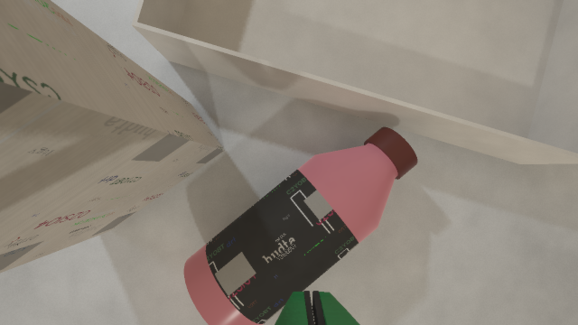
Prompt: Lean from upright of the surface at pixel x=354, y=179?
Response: 58°

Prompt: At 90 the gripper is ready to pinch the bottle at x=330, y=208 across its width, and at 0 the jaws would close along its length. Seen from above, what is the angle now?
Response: 40°

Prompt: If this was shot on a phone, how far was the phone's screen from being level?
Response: 3°

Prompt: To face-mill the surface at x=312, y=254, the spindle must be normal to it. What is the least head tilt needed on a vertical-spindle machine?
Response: 17°

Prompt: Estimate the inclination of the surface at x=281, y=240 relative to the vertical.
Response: 76°

